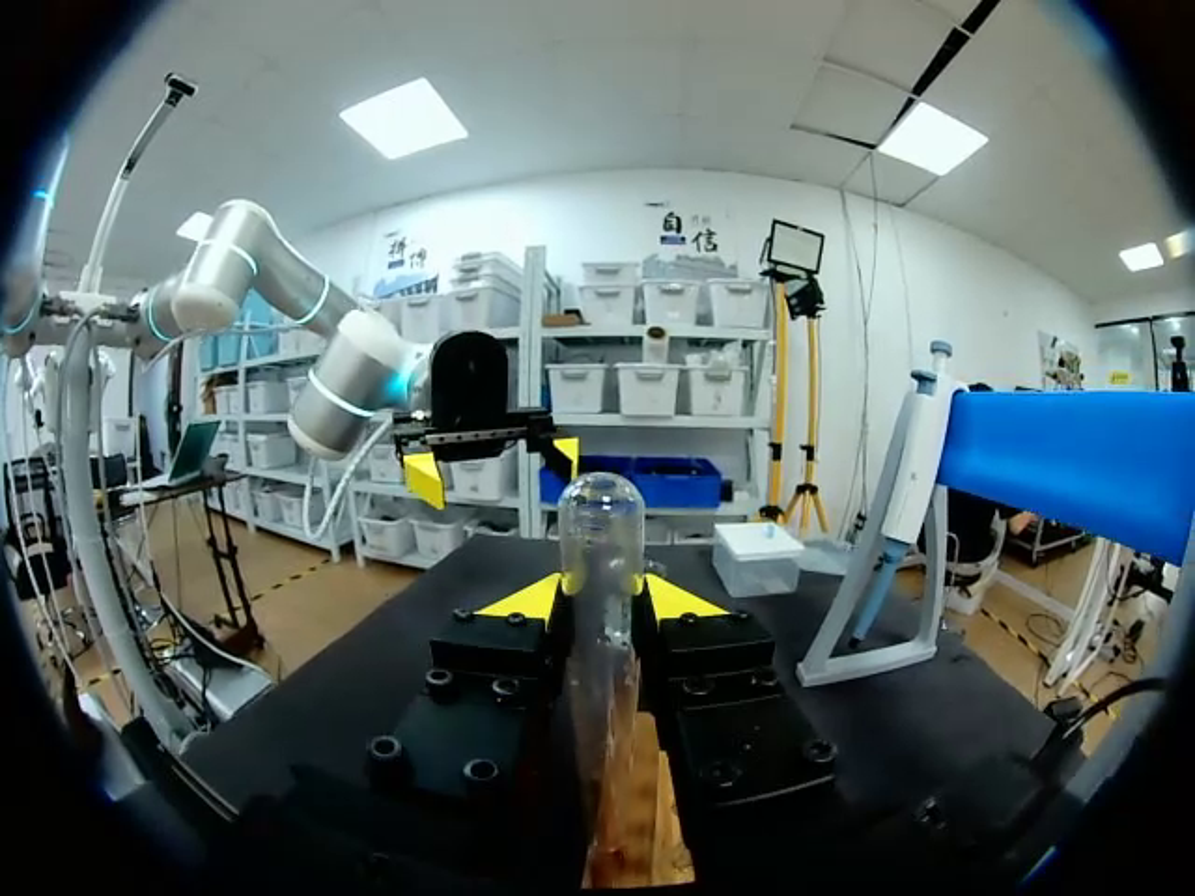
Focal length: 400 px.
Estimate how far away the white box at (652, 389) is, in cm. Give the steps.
Physical size ≈ 25.8 cm
Opposite edges: (618, 389), (676, 389)
Apparent size = 676 − 618 = 58 px
Distance = focal length × physical size ÷ apparent size = 400 × 25.8 ÷ 58 = 177.9 cm
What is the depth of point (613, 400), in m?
1.95
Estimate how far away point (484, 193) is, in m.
2.36
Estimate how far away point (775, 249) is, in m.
1.45
